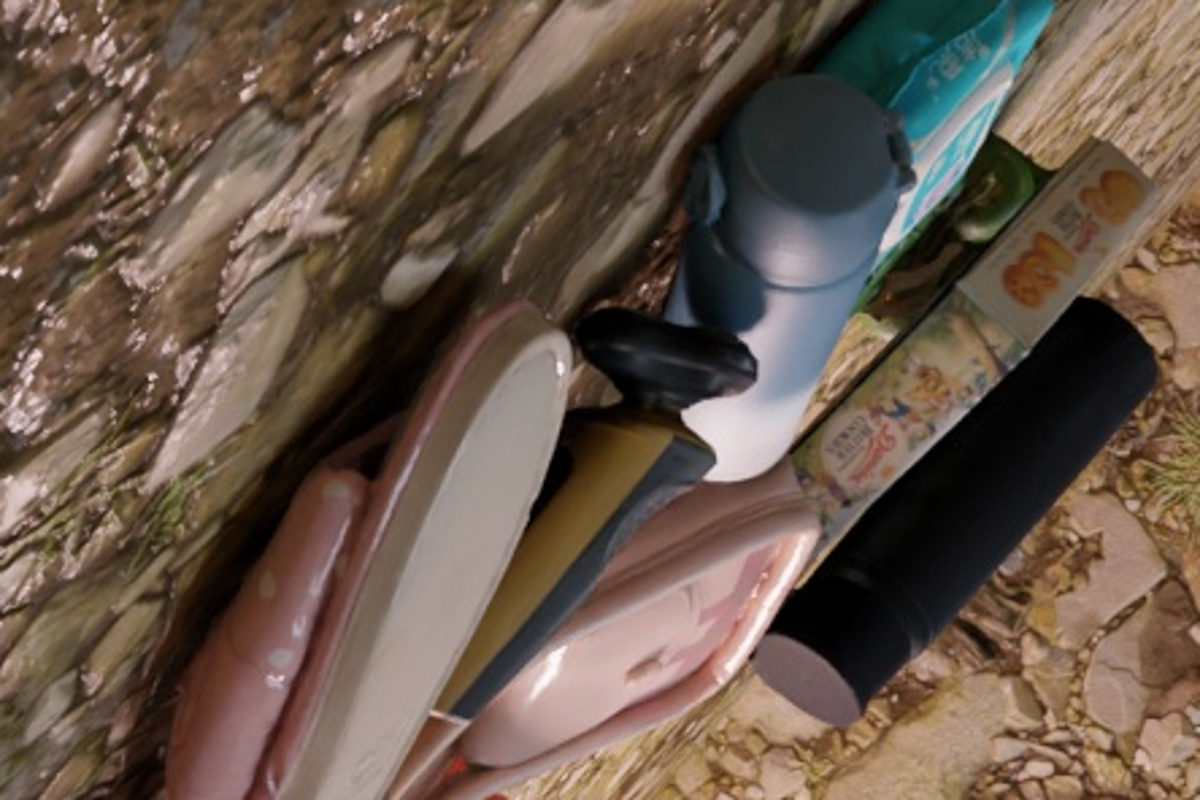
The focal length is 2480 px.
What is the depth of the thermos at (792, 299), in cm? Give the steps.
Opposite edges: (871, 97), (708, 480)
Actual size across the view: about 14.4 cm
Apparent size = sqrt((871 - 708)^2 + (480 - 97)^2) = 416 px
Depth = focal length * actual size / apparent size = 2480 * 14.4 / 416 = 85.8 cm
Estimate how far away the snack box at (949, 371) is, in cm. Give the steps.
Opposite edges: (1139, 167), (816, 504)
Actual size across the view: about 21.2 cm
Apparent size = sqrt((1139 - 816)^2 + (504 - 167)^2) = 467 px
Depth = focal length * actual size / apparent size = 2480 * 21.2 / 467 = 112.6 cm
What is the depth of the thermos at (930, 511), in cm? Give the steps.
Opposite edges: (1128, 318), (786, 699)
Actual size across the view: about 24.3 cm
Apparent size = sqrt((1128 - 786)^2 + (699 - 318)^2) = 512 px
Depth = focal length * actual size / apparent size = 2480 * 24.3 / 512 = 117.7 cm
